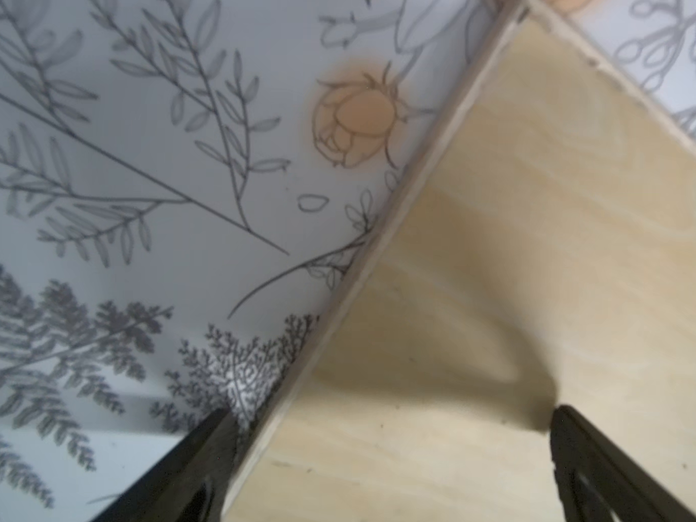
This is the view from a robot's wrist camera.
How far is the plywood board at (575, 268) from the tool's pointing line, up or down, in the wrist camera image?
3.6 cm up
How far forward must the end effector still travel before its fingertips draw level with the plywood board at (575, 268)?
Roughly 1.7 cm
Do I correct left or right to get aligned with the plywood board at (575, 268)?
Right
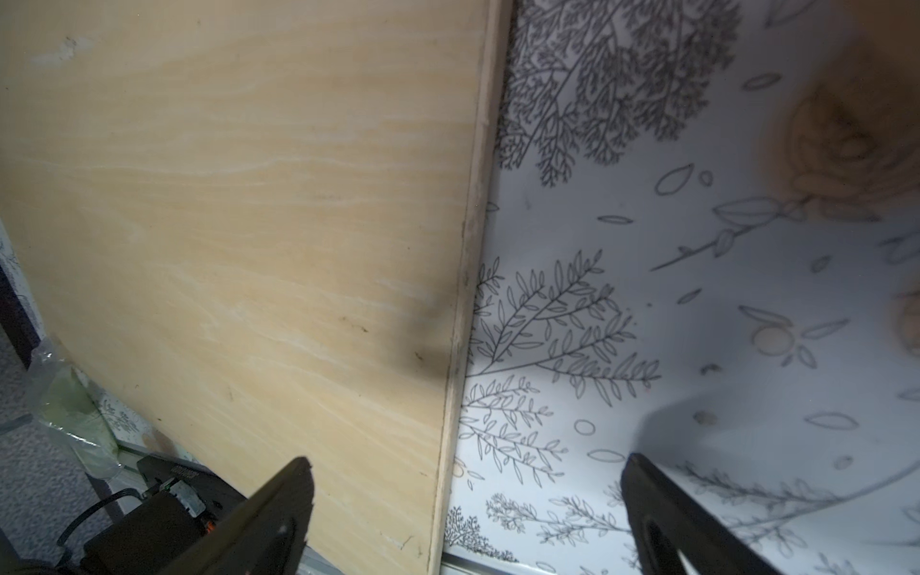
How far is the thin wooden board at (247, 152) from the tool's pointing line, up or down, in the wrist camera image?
7.6 cm up
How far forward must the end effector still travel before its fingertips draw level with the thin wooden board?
Roughly 7.5 cm
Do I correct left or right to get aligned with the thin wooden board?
Left
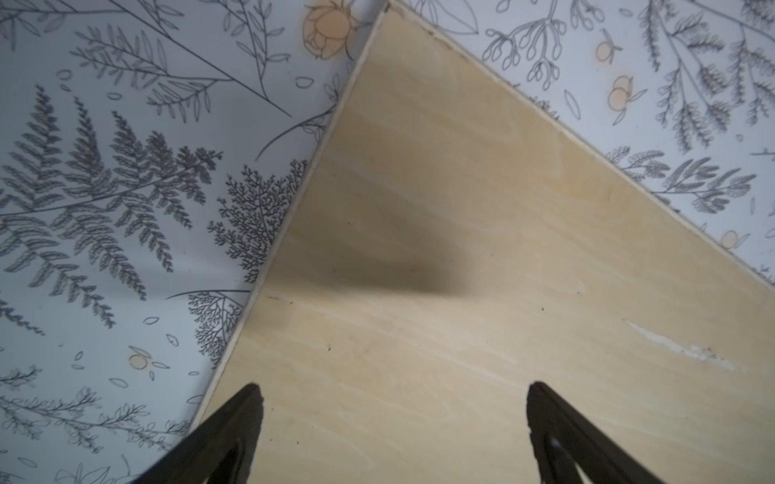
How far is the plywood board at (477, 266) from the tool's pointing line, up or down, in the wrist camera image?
1.7 cm up
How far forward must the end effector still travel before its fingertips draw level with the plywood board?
Roughly 5.2 cm
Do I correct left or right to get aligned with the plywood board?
Right
